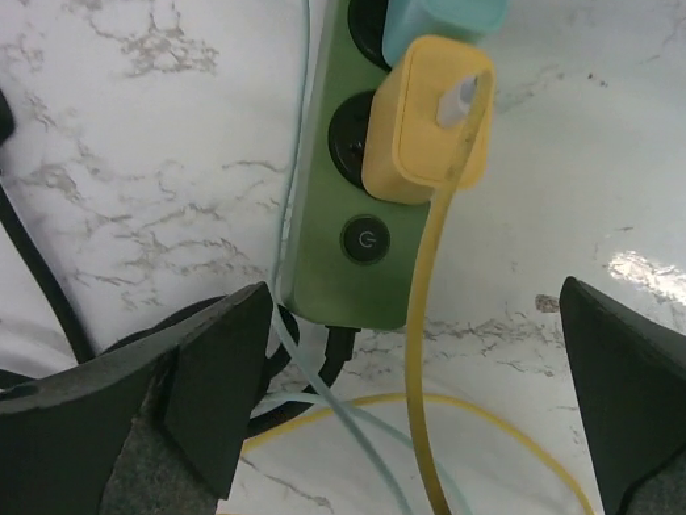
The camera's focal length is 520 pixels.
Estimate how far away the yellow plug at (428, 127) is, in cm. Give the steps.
Real size ≈ 4.8 cm
Opposite edges: (418, 203), (441, 38)
Size in the image = sqrt((441 - 418)^2 + (203 - 38)^2) = 167 px
Distance from the camera = focal length * real size / size in the image = 520 * 4.8 / 167 = 14.9 cm
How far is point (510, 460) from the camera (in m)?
0.198
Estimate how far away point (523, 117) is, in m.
0.214
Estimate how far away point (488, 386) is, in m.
0.203
